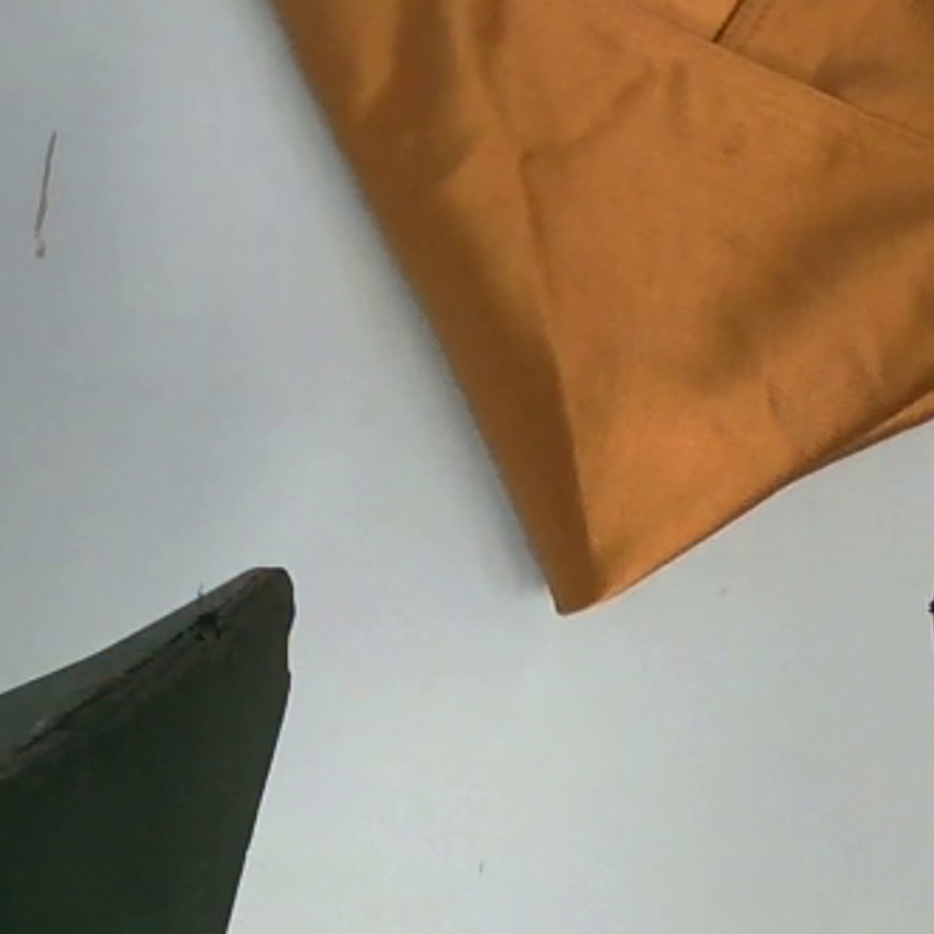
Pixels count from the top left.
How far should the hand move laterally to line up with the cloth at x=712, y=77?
Roughly 2.9 cm right.
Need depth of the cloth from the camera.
Estimated at 27.3 cm.
